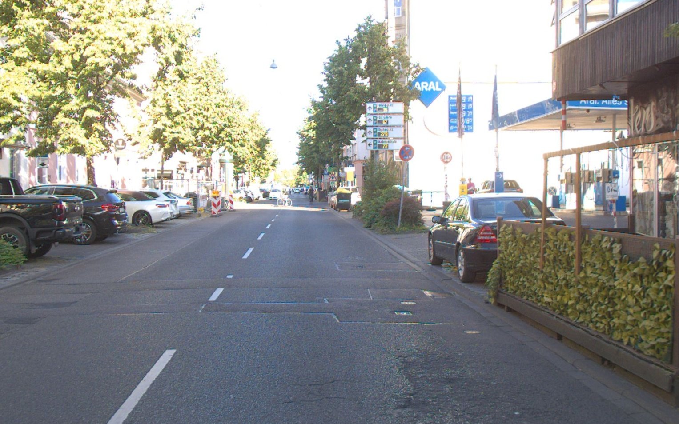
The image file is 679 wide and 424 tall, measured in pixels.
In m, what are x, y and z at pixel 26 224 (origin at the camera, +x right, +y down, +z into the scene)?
(-6.79, 0.25, 15.41)

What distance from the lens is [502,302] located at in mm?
9839

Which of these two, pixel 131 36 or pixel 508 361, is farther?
pixel 131 36

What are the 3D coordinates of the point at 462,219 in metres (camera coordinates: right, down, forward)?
(2.16, 0.13, 12.63)

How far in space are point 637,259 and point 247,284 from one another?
6.93m

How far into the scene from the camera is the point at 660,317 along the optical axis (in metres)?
5.66

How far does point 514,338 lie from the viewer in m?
7.78

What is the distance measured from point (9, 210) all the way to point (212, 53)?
39.0 metres

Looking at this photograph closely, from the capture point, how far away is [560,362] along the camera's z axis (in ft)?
21.8

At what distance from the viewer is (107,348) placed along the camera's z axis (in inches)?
275

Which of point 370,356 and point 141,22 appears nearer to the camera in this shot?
point 370,356

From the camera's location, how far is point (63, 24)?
82.2ft

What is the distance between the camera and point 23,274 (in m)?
13.5

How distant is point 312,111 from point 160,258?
153 ft

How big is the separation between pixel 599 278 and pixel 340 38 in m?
30.3

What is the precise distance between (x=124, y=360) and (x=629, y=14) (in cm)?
1153

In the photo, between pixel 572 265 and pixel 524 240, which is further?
pixel 524 240

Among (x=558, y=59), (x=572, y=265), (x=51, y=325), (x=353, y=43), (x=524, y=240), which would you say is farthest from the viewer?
(x=353, y=43)

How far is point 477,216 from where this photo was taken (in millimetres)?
11695

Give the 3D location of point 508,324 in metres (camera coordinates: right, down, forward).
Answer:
(1.99, 1.26, 8.52)

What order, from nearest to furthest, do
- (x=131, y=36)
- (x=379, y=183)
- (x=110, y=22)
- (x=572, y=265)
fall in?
(x=572, y=265)
(x=131, y=36)
(x=110, y=22)
(x=379, y=183)

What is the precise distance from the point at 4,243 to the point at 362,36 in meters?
25.6

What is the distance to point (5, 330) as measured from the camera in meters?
8.14
